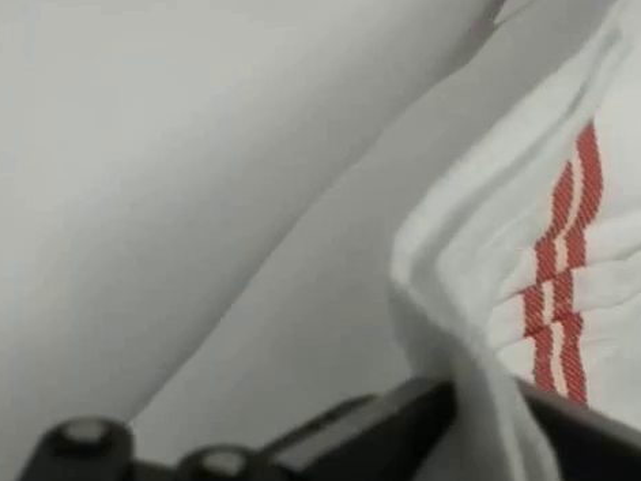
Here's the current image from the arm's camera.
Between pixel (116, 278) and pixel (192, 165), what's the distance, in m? 0.037 metres
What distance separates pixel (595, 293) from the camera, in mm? 350 millimetres
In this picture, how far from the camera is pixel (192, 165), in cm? 26.9 centimetres
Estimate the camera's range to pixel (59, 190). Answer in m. 0.249 metres
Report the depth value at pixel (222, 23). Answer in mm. 267 millimetres
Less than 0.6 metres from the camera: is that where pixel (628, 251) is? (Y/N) Y
